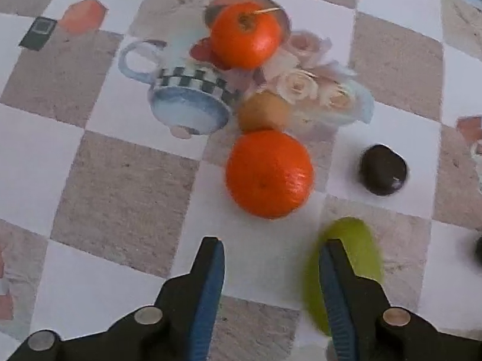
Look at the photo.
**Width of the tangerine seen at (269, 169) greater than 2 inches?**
No.

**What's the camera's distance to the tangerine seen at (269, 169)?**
6.0 inches.

